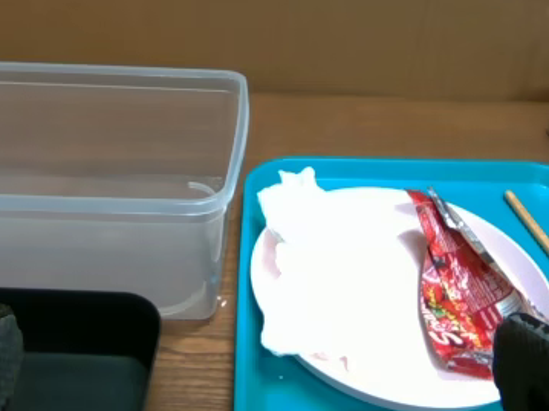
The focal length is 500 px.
**Suppose you drive the end effector forward by 40 cm. Would you still come up short of the white plate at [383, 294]? Answer yes or no.**
no

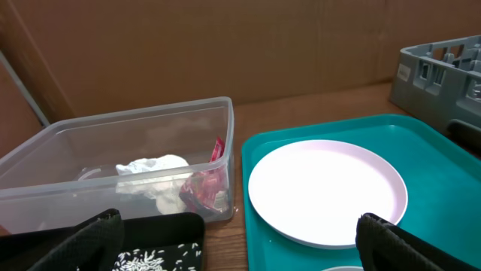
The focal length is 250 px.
**Suppose you drive the end effector forward by 40 cm. Would you still come up short of the tub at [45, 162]? Answer yes or no.**
no

